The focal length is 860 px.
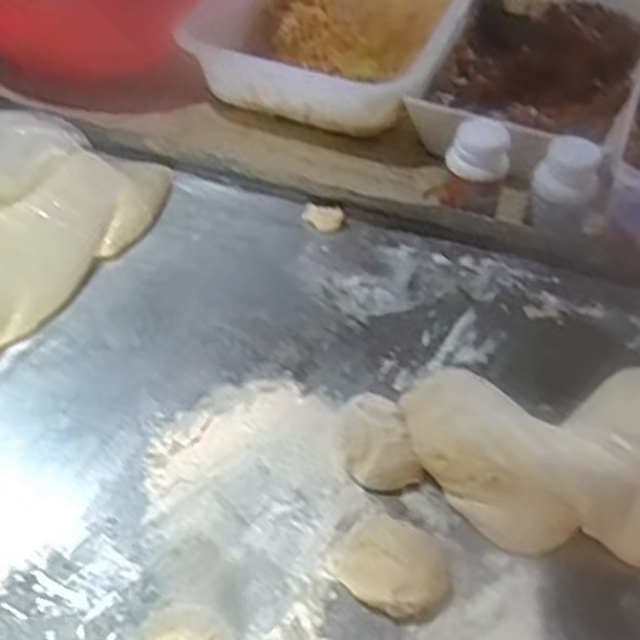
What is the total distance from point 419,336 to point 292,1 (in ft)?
1.675

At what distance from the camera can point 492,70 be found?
0.874m

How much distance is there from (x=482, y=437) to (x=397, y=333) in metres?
0.130

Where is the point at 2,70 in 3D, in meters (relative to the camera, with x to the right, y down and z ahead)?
(-0.332, -0.260, 0.910)

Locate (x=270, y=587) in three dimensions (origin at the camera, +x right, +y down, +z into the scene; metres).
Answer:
(-0.030, 0.165, 0.524)

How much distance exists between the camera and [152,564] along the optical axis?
1.756ft

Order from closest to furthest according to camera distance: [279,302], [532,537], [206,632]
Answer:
[206,632] < [532,537] < [279,302]

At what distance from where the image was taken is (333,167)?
81.0 centimetres

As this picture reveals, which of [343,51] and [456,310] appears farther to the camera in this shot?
[343,51]

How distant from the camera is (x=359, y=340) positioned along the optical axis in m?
0.651

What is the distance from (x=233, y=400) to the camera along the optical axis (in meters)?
0.607

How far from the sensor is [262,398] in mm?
609

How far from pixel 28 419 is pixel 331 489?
0.723 ft

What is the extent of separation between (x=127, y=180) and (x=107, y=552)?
12.78 inches

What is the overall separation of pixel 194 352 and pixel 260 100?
0.316 metres

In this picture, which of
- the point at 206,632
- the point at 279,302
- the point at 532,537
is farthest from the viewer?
the point at 279,302

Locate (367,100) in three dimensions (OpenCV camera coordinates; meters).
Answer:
(0.043, -0.200, 0.803)

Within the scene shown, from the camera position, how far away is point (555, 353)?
2.144 ft

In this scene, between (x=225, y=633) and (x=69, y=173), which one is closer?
(x=225, y=633)

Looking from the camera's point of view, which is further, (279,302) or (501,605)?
(279,302)

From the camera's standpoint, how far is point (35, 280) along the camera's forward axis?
0.666 meters

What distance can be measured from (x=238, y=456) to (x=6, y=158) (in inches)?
12.35

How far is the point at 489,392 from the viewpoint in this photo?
594mm
